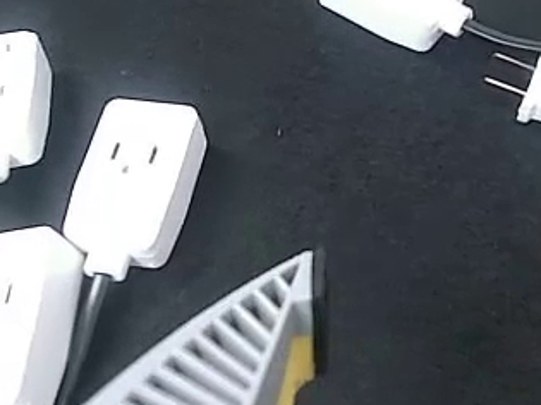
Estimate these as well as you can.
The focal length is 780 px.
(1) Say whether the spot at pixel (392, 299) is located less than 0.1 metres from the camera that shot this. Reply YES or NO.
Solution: NO
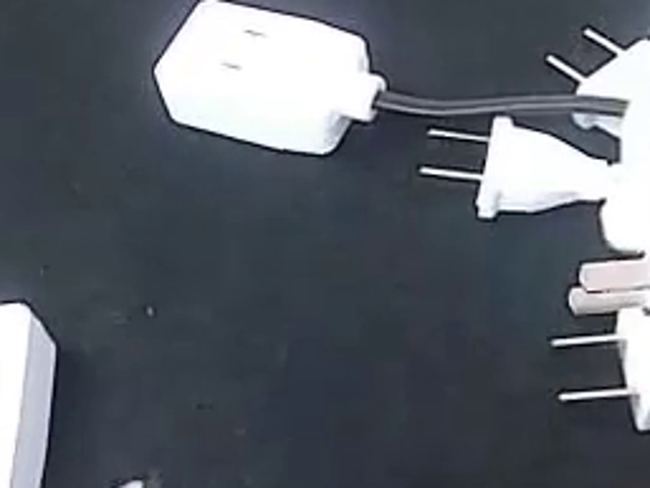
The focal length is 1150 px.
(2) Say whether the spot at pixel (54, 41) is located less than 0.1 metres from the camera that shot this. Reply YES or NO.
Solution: NO
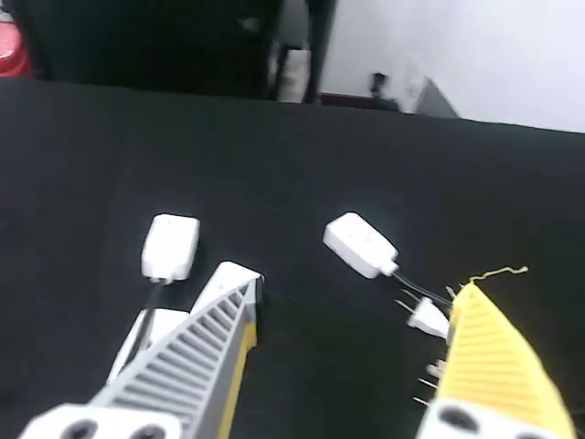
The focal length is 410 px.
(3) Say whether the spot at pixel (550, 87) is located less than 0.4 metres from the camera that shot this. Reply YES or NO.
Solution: NO
